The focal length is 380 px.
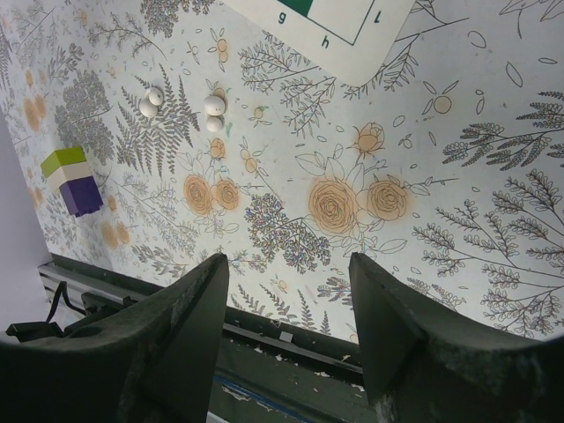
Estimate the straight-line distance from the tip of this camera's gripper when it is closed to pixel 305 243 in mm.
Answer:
142

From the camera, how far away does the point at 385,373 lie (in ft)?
0.302

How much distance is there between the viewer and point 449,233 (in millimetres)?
218

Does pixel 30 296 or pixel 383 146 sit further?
pixel 30 296

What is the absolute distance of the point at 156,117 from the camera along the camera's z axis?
0.363m

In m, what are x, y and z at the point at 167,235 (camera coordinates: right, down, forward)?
(-0.122, 0.026, 0.411)

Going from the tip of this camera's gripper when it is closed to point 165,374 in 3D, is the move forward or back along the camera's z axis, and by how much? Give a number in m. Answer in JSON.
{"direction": "back", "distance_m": 0.072}

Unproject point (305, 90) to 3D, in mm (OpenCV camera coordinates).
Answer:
(15, -80, 251)

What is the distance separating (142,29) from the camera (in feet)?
1.112

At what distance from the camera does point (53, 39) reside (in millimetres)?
447

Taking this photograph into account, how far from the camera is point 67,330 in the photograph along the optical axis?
0.503 metres

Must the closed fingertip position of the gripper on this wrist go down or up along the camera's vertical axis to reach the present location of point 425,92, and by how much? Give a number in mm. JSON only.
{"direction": "up", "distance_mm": 84}

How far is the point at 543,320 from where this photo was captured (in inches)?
7.80

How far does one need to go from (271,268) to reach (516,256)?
7.23 inches

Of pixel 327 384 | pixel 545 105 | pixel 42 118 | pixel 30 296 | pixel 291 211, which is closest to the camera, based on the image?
pixel 545 105

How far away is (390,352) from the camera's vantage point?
87 mm

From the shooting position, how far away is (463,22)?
0.602 ft

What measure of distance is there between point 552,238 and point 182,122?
0.286m

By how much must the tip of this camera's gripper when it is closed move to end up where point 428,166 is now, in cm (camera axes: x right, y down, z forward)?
(8.1, -4.6, 6.5)

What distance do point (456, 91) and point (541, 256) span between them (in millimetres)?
95

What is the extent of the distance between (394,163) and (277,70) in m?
0.103

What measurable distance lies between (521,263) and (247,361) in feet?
0.912

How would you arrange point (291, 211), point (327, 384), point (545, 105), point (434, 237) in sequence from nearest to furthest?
point (545, 105)
point (434, 237)
point (291, 211)
point (327, 384)

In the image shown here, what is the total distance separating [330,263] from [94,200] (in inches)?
13.41

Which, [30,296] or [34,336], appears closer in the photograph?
[34,336]

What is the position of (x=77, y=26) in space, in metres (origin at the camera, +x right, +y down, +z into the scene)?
(-0.215, -0.195, 0.405)

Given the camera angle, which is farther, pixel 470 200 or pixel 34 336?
pixel 34 336
